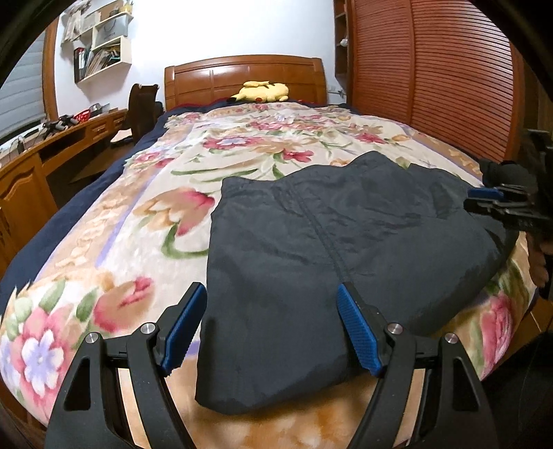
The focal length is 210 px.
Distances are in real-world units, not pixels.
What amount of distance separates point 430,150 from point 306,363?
2.743ft

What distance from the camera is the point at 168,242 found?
0.260 meters

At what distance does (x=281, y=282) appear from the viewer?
0.403ft

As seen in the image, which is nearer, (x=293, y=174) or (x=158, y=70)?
(x=293, y=174)

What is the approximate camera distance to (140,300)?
177 mm

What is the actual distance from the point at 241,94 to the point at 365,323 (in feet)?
5.411

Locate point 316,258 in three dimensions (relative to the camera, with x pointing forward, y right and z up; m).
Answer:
(0.144, 0.031, -0.018)

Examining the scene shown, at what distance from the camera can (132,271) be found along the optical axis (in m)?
0.212

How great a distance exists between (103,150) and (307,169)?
156.7 centimetres

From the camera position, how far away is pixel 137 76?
123.8cm

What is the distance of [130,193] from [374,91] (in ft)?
5.153

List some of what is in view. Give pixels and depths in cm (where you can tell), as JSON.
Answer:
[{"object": "wooden headboard", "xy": [242, 79], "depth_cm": 144.1}, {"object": "yellow plush toy", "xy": [264, 92], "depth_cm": 135.8}, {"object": "slatted wooden wardrobe", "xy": [432, 76]}, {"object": "wooden desk", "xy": [41, 155]}, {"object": "large dark grey garment", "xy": [328, 249]}, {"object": "floral blanket", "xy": [242, 145], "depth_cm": 59.7}]

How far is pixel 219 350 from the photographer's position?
0.098 m

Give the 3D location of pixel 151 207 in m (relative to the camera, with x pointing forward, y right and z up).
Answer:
(0.336, -0.213, 0.043)

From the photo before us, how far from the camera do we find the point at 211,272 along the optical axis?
0.460ft

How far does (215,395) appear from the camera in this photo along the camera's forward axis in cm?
8.0

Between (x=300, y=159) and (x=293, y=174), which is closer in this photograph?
(x=293, y=174)

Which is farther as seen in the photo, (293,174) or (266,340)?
(293,174)
